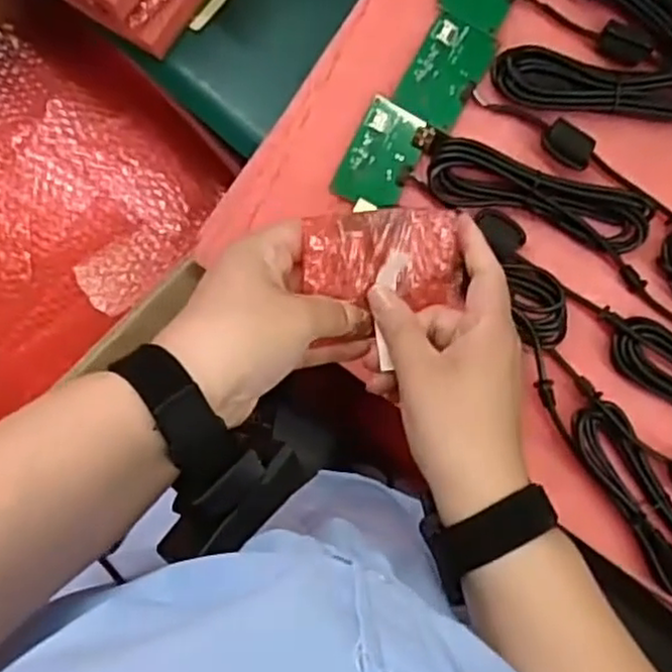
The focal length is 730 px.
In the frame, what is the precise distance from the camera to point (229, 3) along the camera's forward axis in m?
0.585

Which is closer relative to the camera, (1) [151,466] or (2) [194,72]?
(1) [151,466]

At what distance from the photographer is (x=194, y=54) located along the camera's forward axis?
1.914 ft

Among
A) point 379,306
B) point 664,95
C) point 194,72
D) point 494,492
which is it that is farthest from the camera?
point 194,72

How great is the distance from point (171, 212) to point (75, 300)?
119 millimetres

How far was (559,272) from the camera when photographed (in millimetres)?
489

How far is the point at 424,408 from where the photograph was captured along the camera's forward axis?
35.4 cm

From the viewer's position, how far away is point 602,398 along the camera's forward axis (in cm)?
48.4

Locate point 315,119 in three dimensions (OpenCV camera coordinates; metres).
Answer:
(-0.014, -0.147, 0.492)

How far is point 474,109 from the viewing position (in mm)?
481

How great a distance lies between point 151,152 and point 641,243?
1.479ft

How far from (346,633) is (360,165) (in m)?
0.349

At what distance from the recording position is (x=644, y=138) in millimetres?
496

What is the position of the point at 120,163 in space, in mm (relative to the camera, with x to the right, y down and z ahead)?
(-200, -160, 678)

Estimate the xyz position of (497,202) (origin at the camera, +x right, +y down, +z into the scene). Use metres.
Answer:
(0.107, -0.088, 0.480)

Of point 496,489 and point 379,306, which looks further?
point 379,306

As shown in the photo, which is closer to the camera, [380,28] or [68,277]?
[380,28]

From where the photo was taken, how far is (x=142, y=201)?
2.225 feet

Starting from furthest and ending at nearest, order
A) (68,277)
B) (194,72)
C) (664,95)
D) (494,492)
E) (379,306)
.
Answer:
(68,277), (194,72), (664,95), (379,306), (494,492)

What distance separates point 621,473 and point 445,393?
0.198 m

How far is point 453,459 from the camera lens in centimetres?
34.7

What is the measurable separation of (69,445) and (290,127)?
290 millimetres

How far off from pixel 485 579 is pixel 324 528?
0.101 meters
